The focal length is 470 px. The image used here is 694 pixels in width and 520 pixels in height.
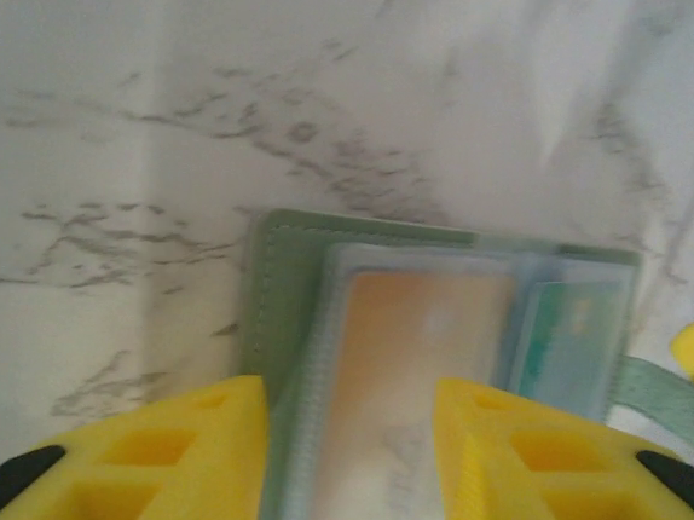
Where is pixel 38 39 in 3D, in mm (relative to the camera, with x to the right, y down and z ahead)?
(-42, -30, 63)

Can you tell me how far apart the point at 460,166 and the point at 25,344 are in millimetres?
95

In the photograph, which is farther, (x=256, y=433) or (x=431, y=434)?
(x=431, y=434)

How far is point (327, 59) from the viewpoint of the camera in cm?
8.9

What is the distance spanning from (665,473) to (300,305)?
2.55 inches

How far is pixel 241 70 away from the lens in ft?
0.26

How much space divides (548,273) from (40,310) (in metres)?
0.13

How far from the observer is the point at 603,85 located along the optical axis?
145mm

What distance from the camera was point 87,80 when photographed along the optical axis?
67mm

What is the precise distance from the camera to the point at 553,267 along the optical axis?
14.6 cm

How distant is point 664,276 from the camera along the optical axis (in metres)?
0.20

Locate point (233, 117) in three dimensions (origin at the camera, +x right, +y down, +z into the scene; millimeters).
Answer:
(-19, -24, 81)

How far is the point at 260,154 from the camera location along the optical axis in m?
0.09

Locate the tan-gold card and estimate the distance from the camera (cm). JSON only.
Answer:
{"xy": [420, 329], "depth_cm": 11.6}

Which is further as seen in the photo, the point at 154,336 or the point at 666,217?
the point at 666,217

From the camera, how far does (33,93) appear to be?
6.4 cm

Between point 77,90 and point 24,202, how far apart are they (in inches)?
0.70

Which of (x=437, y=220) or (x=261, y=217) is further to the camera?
(x=437, y=220)
